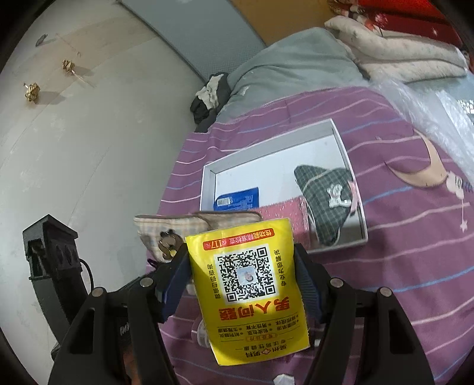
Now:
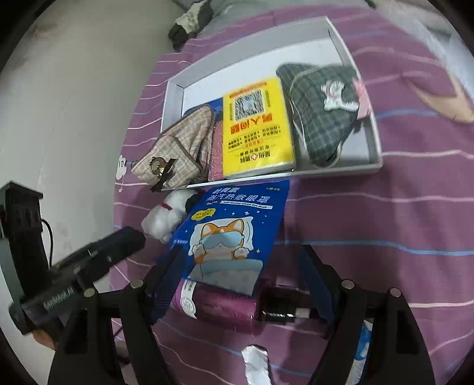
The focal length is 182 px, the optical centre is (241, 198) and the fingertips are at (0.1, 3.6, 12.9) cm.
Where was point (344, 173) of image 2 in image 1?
[343, 248]
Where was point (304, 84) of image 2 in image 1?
[315, 187]
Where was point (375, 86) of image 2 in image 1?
[365, 176]
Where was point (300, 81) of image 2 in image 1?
[312, 184]
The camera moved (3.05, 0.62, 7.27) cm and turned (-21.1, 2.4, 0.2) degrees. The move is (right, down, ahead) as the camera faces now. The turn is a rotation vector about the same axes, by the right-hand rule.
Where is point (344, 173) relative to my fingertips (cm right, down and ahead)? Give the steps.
Same point in image 1: (343, 248)
Lens distortion: too large to triangulate
Depth by eye ~ 12.8 cm
Right of the camera ~ 8.3 cm
Down from the camera ~ -2.1 cm
From the fingertips = (right, down, depth) - fingertips = (8.3, -2.1, 12.8) - (0.1, 3.6, 12.9) = (8.2, -5.7, -0.1) cm
Would closing now pinch that exact spot? no
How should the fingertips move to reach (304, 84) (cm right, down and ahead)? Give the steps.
Same point in image 1: (315, 187)
Lens distortion: too large to triangulate
Depth by eye ~ 12.5 cm
Right of the camera ~ 5.3 cm
Down from the camera ~ -9.7 cm
From the fingertips = (right, down, depth) - fingertips = (5.3, -9.7, 12.5) - (0.1, 3.6, 12.9) = (5.2, -13.3, -0.4) cm
Would closing now pinch that exact spot? no
